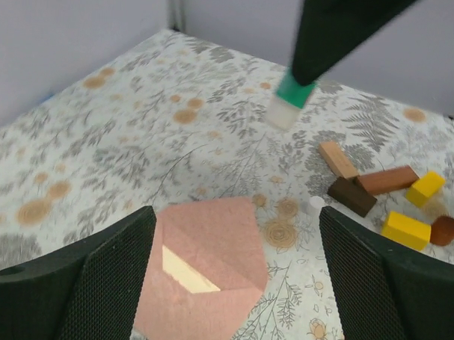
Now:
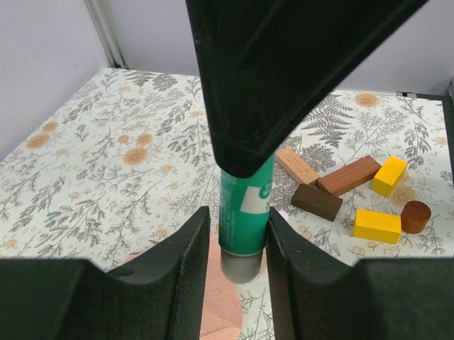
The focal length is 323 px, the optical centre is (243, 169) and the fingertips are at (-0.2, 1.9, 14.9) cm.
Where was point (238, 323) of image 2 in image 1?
[261, 286]
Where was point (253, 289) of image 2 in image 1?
[279, 260]
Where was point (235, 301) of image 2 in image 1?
[262, 266]
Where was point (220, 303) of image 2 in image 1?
[248, 265]
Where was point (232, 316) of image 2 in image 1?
[258, 279]
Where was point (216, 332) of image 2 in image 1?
[240, 289]
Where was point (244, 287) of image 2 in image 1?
[271, 256]
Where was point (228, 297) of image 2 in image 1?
[256, 261]
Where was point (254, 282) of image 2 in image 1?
[281, 255]
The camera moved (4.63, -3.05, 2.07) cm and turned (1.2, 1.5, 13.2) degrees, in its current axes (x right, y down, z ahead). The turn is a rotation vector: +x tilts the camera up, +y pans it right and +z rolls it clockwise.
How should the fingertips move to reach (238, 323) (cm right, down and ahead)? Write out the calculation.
Same point in image 1: (261, 286)
Lens distortion: small
With the camera's turn undone = (261, 286) rotated by (-1.2, -1.5, -13.2) degrees = (280, 287)
Parallax in x = 280 - 238 = 42 px
Pixels from centre = 280 - 243 = 37 px
Depth = (focal length * move right - pixels from centre * move ahead) / parallax = (323 * 4.63 - 37 * 2.07) / 42 = (1495.49 - 76.59) / 42 = 1418.9 / 42 = 33.8 cm
Right of the camera = (x - centre x) * depth / focal length = (238 - 243) * 33.8 / 323 = -0.5 cm
Down from the camera = (y - centre y) * depth / focal length = (323 - 169) * 33.8 / 323 = 16.1 cm
From the fingertips = (right, down, depth) - fingertips = (-0.5, 16.1, 33.8) - (-0.2, 1.9, 14.9) = (-0.3, 14.2, 18.9) cm
Between the fingers? no
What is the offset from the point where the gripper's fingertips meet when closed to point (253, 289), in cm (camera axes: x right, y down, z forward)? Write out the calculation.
Same point in image 1: (279, 260)
Lens distortion: small
With the camera's turn undone = (279, 260) rotated by (-1.2, -1.5, -13.2) degrees = (291, 257)
Parallax in x = 291 - 253 = 38 px
Pixels from centre = 291 - 243 = 48 px
Depth = (focal length * move right - pixels from centre * move ahead) / parallax = (323 * 4.63 - 48 * 2.07) / 38 = (1495.49 - 99.36) / 38 = 1396.13 / 38 = 36.7 cm
Right of the camera = (x - centre x) * depth / focal length = (253 - 243) * 36.7 / 323 = 1.1 cm
Down from the camera = (y - centre y) * depth / focal length = (289 - 169) * 36.7 / 323 = 13.6 cm
From the fingertips = (right, down, depth) - fingertips = (1.1, 13.6, 36.7) - (-0.2, 1.9, 14.9) = (1.3, 11.7, 21.8) cm
Between the fingers? no
